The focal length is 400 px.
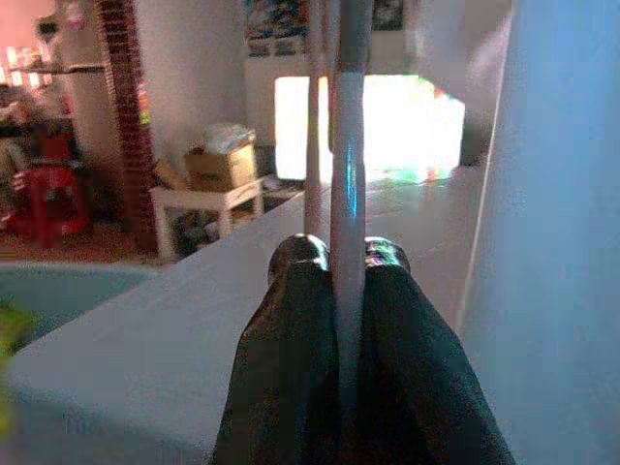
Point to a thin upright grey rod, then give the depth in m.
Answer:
(348, 136), 0.075 m

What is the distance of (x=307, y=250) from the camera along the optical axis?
0.269ft

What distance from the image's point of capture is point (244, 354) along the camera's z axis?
0.062m

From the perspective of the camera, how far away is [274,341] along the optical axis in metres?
0.060

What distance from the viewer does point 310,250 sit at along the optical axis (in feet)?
0.269

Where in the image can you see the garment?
[562, 243]

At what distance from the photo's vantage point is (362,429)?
64mm

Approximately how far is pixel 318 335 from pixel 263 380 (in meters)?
0.010

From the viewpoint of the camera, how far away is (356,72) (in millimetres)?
75

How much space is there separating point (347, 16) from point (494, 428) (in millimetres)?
72

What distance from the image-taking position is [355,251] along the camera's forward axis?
7.2 cm

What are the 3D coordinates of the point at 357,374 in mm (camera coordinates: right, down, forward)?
(7, 24, 65)

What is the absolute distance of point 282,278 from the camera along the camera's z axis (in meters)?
0.070

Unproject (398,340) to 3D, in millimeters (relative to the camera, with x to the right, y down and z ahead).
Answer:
(13, 17, 61)

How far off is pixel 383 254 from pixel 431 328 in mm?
21

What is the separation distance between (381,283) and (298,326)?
0.70 inches
